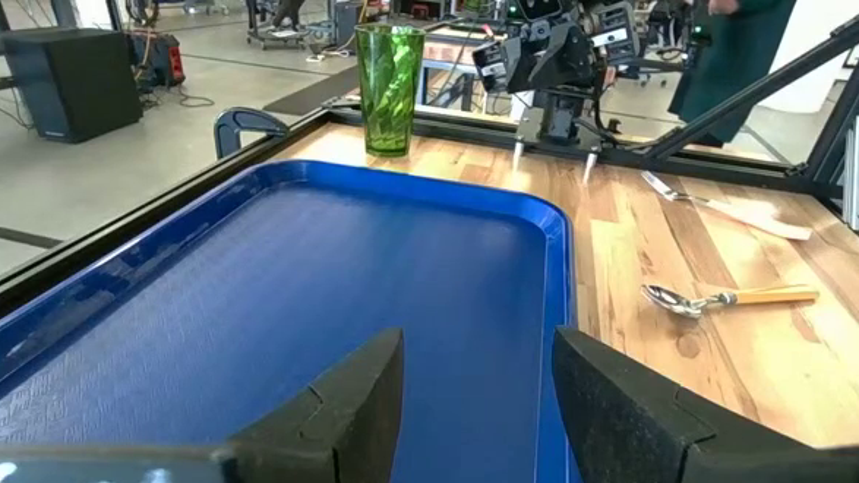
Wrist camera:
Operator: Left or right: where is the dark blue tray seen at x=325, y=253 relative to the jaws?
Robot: Confirmed: left.
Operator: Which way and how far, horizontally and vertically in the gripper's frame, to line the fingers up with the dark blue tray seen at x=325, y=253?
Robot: Shift 116 millimetres left and 80 millimetres down.
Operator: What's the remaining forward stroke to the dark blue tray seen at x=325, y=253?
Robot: 313 millimetres or so.
